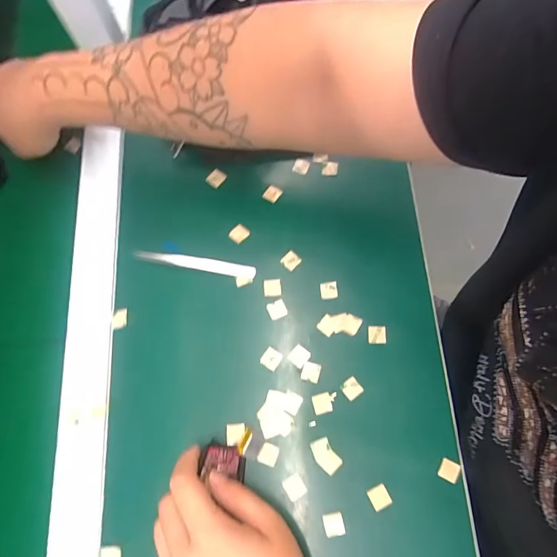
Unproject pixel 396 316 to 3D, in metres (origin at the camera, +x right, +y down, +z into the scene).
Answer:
(0.110, 0.037, 0.359)

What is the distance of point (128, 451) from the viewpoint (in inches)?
13.07

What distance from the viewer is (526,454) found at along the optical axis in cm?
23.9

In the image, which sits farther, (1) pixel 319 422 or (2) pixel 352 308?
(2) pixel 352 308

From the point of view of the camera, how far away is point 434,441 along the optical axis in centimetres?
31.5

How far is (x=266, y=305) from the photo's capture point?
37.4 cm

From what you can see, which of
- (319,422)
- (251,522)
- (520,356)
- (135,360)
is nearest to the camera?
(520,356)

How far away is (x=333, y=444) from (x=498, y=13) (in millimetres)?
301

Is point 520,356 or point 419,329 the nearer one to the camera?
point 520,356

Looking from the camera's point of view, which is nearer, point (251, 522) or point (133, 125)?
point (251, 522)

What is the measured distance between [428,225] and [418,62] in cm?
15.6

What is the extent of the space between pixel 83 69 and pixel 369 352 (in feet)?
1.061

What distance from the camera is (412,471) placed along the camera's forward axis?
307mm

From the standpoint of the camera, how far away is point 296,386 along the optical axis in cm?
34.1

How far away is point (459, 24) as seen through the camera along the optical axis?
0.730ft

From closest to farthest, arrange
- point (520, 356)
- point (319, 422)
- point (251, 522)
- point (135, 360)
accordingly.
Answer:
point (520, 356) < point (251, 522) < point (319, 422) < point (135, 360)

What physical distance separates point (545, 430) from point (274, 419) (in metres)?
0.202

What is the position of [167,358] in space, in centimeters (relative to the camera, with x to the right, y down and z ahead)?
(-9.8, 7.4, 36.0)

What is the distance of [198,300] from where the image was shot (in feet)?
1.244

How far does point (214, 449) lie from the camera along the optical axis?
0.310 metres

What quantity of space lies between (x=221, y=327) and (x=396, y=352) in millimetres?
162

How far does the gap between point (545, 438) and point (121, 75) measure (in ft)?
1.286

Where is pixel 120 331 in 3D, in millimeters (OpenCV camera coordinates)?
(-142, 51, 374)
